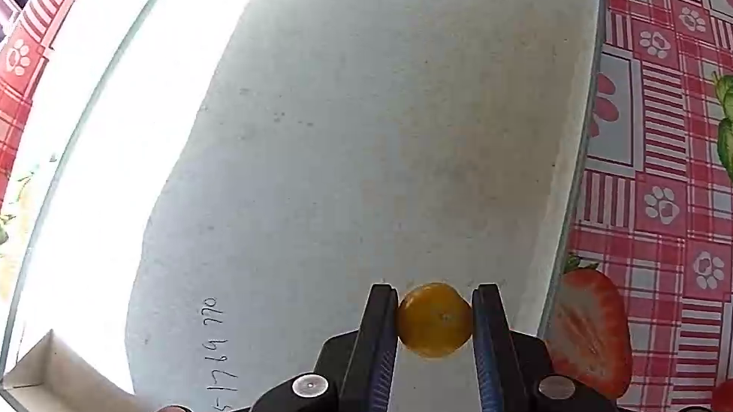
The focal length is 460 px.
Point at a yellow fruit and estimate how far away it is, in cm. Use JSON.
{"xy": [432, 315], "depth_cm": 11.4}
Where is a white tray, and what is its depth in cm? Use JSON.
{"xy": [348, 95], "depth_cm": 20.2}
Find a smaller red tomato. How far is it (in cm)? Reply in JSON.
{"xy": [732, 396], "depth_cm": 15.8}
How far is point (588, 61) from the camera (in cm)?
19.0
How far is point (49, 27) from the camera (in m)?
0.175
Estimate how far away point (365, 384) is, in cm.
7.8
